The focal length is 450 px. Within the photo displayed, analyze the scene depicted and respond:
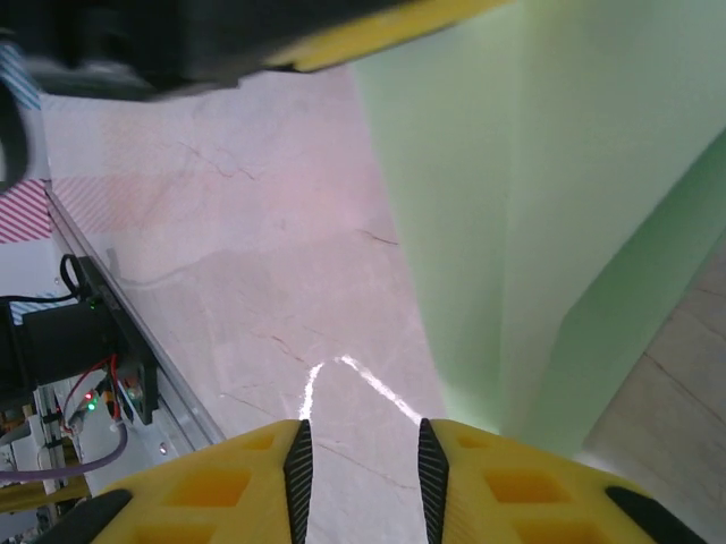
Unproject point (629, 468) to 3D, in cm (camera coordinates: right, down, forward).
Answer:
(5.4, 3.9, 8.8)

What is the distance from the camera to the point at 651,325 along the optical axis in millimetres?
81

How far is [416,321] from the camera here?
4.92 inches

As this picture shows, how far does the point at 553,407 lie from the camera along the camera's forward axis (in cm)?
9.8

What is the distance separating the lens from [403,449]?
0.457ft

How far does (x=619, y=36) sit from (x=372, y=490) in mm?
147

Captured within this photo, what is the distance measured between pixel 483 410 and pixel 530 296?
0.034m

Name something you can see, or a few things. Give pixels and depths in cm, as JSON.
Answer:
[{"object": "sheet", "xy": [545, 171], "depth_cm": 9.0}]

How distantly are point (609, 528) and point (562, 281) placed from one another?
0.162 feet

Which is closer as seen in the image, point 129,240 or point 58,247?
point 129,240

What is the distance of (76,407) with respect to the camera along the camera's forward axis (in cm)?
41.8

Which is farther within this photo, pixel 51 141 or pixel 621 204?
pixel 51 141

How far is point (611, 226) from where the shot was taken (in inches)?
3.25

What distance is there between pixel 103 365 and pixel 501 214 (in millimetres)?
395

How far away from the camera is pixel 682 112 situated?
7.2cm

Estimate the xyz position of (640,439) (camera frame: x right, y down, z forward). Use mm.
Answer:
(55, 32, 86)

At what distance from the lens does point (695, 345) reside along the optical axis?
0.076 m

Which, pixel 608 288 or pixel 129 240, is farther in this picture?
pixel 129 240
